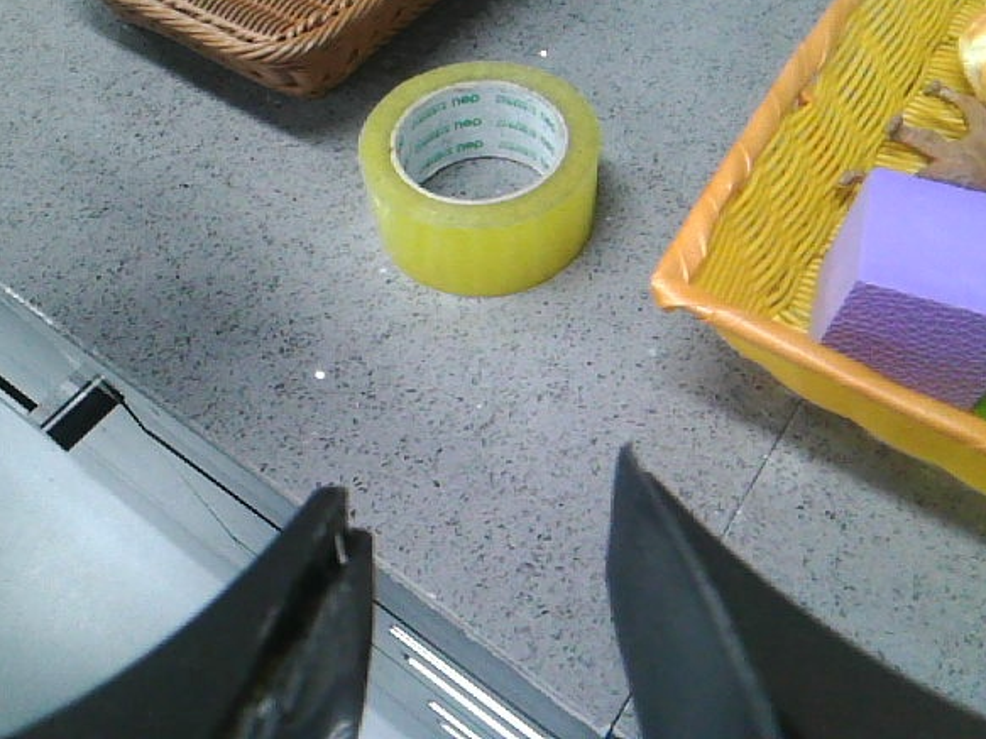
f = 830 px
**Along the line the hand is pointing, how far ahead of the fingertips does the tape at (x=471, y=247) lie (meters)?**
0.25 m

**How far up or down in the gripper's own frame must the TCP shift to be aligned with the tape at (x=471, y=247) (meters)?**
down 0.03 m

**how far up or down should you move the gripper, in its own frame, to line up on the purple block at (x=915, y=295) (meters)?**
down 0.02 m

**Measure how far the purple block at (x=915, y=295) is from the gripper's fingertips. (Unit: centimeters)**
22 cm

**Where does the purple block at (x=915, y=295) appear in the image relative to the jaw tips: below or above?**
above

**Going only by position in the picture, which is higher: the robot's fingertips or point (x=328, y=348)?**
point (x=328, y=348)

